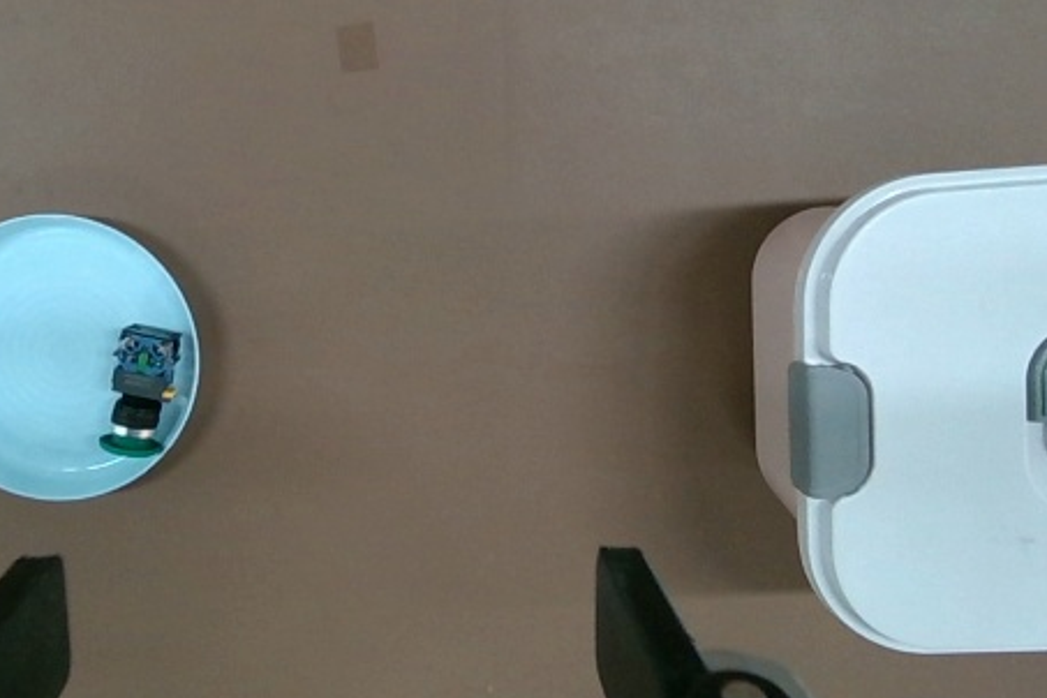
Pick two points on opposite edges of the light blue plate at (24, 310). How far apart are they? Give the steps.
Actual size: about 18.3 cm
Edges: (55, 216), (55, 498)
Size in pixels = 498 - 216 = 282 px
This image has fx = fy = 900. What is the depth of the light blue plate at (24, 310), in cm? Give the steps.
Depth = focal length * actual size / size in pixels = 900 * 18.3 / 282 = 58.4 cm
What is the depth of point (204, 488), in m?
0.594
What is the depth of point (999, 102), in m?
0.565
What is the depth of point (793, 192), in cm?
57.2
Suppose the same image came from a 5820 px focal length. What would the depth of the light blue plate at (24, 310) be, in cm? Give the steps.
Depth = focal length * actual size / size in pixels = 5820 * 18.3 / 282 = 377.7 cm
